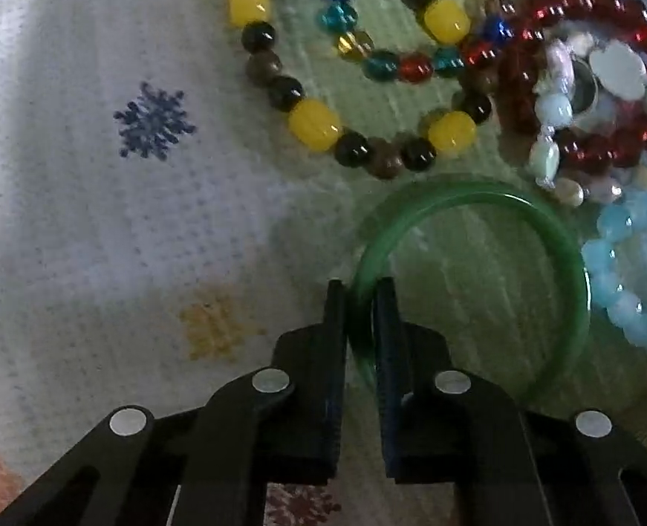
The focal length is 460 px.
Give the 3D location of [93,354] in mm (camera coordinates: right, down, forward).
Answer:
(-65, 28, 118)

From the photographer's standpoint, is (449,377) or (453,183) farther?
(453,183)

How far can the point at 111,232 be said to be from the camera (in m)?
0.118

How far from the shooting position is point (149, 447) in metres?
0.071

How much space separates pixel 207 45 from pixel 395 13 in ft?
0.185

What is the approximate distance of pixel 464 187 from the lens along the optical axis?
121 millimetres

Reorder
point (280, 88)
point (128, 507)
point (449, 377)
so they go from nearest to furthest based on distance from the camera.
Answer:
1. point (128, 507)
2. point (449, 377)
3. point (280, 88)

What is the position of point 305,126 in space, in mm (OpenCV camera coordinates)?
(-5, -36, 117)

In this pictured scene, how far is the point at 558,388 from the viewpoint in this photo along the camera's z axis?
0.422 ft

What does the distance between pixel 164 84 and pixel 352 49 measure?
5.5 cm

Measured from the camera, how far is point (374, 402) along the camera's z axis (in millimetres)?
125

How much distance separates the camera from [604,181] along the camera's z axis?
4.85 inches

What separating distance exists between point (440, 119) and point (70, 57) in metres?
0.114

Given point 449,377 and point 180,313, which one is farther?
point 180,313

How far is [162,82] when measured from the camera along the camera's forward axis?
11.7 centimetres

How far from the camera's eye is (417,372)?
8.9 centimetres

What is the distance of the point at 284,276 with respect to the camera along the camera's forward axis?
0.399ft

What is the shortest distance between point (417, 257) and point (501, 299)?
0.095ft

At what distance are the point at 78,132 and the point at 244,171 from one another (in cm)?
5.2

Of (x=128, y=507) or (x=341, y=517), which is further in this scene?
(x=341, y=517)

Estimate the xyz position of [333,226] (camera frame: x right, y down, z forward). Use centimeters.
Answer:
(0.3, -1.0, 12.2)

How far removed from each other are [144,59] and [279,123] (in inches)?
1.80

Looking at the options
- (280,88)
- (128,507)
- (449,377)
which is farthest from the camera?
(280,88)
